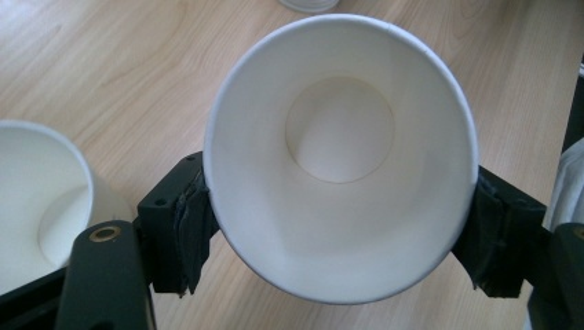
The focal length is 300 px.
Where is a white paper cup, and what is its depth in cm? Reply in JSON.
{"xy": [342, 154], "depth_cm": 13.8}
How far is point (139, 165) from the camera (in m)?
0.204
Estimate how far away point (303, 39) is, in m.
0.085
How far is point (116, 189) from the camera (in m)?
0.198
